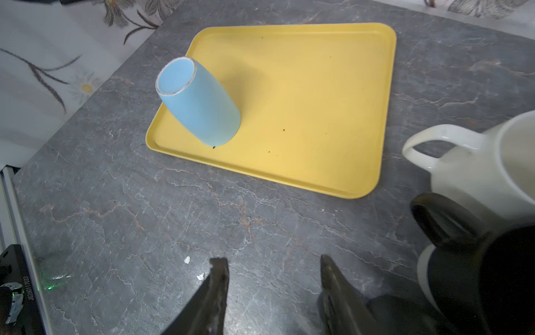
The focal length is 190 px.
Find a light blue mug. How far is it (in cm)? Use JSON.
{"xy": [192, 93], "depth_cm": 22.9}
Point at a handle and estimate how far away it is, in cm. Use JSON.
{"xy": [432, 206], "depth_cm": 14.8}
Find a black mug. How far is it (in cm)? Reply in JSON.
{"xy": [478, 274], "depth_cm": 11.0}
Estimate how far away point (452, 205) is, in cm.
13.8
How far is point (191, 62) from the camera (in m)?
0.230
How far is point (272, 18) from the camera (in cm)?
38.5
